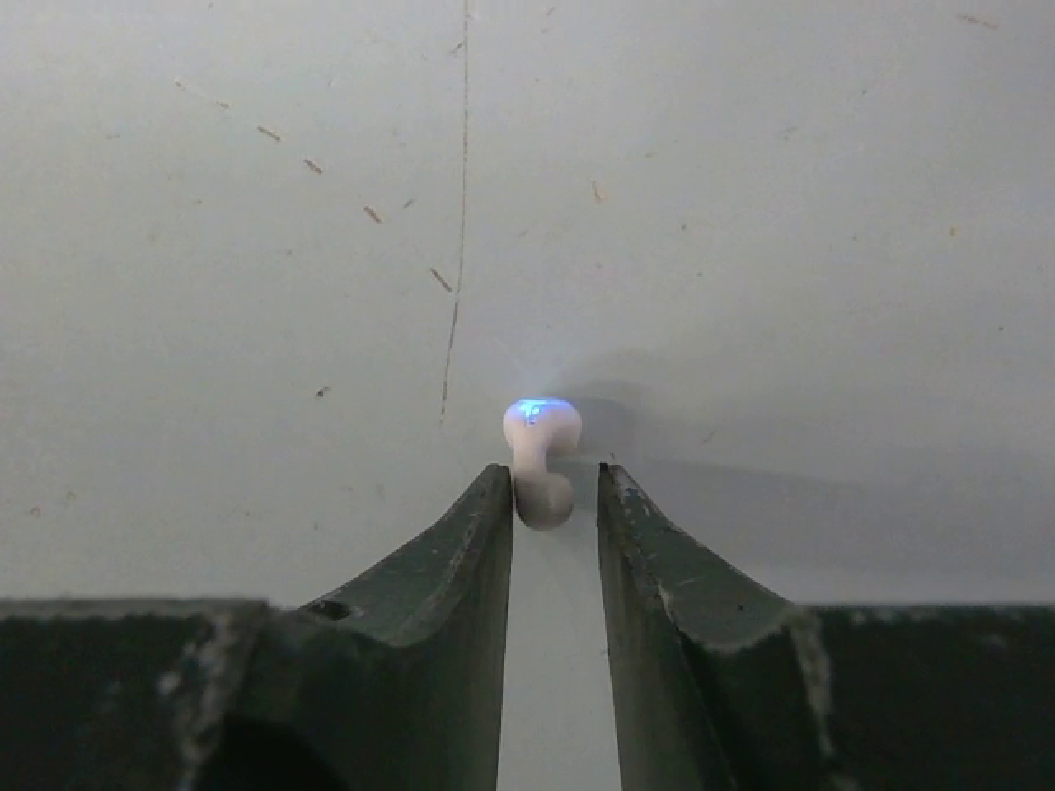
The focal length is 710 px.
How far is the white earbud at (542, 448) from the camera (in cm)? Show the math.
Physical size ≈ 2.7 cm
Endpoints: (542, 399), (542, 526)
Size in pixels = 526 − 399 = 127 px
Depth = focal length × physical size ÷ size in pixels = 710 × 2.7 ÷ 127 = 15.1 cm
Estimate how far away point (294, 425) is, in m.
0.151
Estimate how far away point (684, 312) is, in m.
0.153
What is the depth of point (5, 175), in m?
0.143
